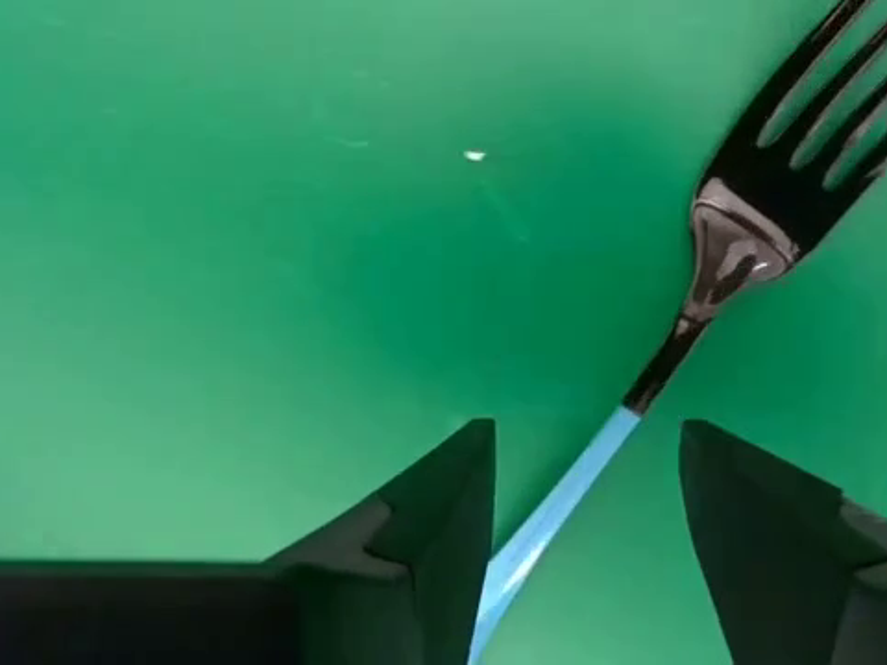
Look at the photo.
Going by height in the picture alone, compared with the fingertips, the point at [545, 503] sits lower.
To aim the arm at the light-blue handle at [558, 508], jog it 1 centimeter to the left and 3 centimeters down.
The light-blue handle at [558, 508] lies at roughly 13 centimeters from the camera.
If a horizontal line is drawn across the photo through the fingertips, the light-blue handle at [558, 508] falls below it.
